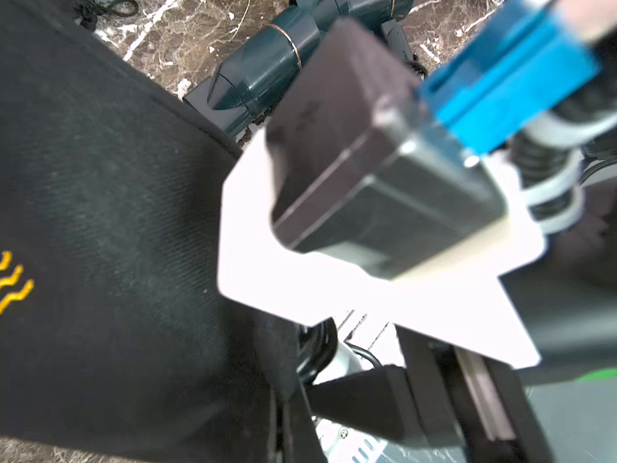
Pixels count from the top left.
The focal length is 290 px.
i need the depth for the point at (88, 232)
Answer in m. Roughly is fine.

0.07

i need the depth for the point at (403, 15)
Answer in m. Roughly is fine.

0.39

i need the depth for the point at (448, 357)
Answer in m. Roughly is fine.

0.10

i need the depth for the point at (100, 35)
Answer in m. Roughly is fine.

0.30

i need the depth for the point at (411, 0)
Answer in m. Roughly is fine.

0.38

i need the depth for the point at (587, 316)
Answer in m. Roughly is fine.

0.09

